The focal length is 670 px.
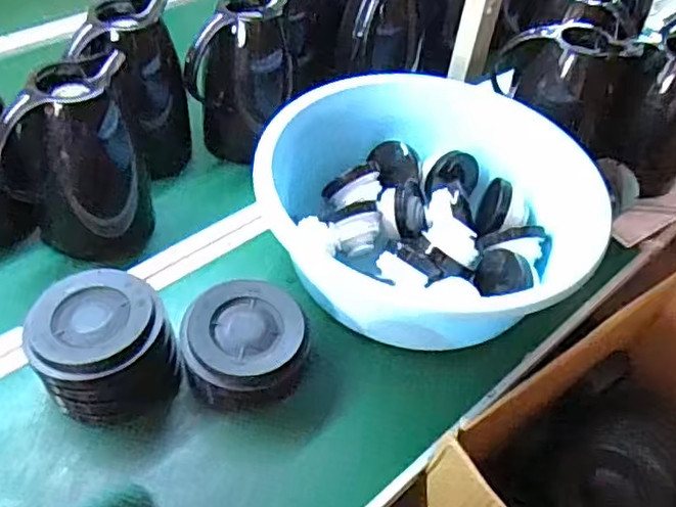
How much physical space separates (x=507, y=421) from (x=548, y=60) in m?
0.457

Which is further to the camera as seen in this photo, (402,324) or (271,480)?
(402,324)

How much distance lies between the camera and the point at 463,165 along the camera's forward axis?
87.0cm

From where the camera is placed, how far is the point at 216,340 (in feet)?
2.074

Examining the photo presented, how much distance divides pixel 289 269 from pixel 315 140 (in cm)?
16.1

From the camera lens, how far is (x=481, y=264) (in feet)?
2.519

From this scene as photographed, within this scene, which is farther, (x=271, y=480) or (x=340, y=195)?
(x=340, y=195)

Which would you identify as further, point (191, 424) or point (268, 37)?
point (268, 37)

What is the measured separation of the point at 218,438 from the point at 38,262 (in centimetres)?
32.5

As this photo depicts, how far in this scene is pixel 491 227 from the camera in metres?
0.795

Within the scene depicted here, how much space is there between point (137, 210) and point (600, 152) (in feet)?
1.971

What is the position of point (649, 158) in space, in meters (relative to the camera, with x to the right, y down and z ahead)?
(0.417, -0.126, 0.894)

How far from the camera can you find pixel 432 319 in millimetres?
696

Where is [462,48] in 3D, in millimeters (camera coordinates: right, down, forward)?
(171, -280, 915)

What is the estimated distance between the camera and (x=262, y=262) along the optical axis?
78.2 cm

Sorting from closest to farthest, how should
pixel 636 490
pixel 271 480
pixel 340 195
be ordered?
pixel 271 480
pixel 636 490
pixel 340 195

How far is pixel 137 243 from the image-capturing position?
80.8 centimetres

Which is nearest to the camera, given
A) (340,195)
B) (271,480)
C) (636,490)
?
(271,480)

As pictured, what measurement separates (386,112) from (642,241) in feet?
1.241

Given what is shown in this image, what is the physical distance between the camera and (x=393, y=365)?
719 millimetres

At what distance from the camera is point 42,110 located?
0.657 metres

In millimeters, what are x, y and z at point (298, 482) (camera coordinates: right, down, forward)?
(-36, 206, 601)

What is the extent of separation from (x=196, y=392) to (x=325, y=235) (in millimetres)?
214
